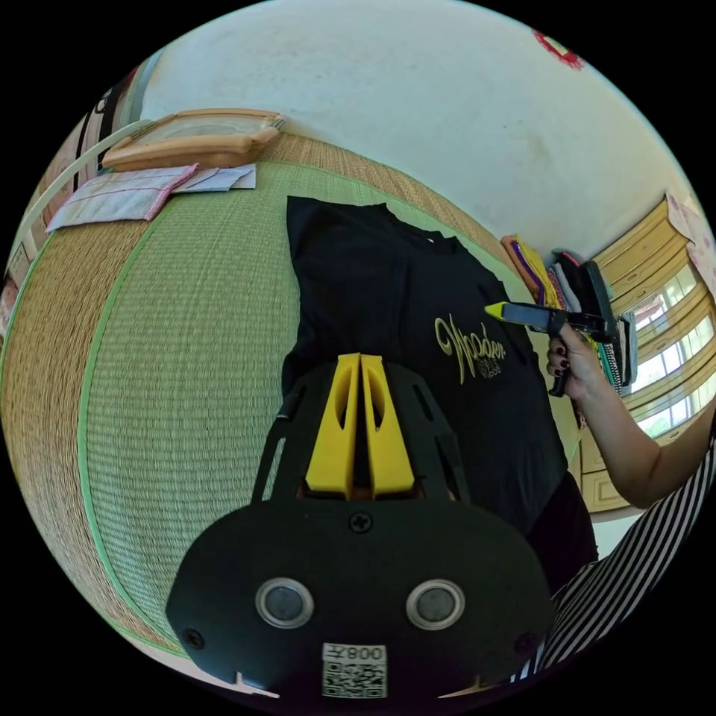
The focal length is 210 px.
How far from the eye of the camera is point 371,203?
1.248ft

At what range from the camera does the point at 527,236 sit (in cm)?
87.3

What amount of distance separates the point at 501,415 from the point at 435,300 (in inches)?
9.21

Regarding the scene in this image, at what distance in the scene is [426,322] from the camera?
0.299 meters

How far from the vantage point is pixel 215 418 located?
0.142 m

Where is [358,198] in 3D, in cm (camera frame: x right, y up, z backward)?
(-0.6, 36.0, -36.8)

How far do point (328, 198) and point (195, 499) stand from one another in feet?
1.557

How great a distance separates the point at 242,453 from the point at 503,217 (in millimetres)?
1343

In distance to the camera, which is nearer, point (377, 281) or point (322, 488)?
point (322, 488)

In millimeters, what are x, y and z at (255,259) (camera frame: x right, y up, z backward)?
(-124, 124, -210)

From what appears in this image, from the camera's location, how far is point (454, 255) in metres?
0.446

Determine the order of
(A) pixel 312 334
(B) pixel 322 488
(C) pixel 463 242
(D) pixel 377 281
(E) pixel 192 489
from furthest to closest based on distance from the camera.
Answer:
1. (C) pixel 463 242
2. (D) pixel 377 281
3. (A) pixel 312 334
4. (E) pixel 192 489
5. (B) pixel 322 488

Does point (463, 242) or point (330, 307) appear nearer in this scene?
point (330, 307)

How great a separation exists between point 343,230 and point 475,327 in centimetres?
29.7

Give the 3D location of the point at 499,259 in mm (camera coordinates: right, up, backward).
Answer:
(588, 449, -714)

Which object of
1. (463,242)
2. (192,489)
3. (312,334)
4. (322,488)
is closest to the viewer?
(322,488)

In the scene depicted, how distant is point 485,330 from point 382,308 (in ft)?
0.861

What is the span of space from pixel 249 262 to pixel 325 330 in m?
0.123

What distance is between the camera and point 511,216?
30.07 inches

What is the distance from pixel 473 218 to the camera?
0.801 m

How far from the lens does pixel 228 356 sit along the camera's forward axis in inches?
6.47

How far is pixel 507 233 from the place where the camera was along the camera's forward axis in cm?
87.5

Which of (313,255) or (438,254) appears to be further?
(438,254)
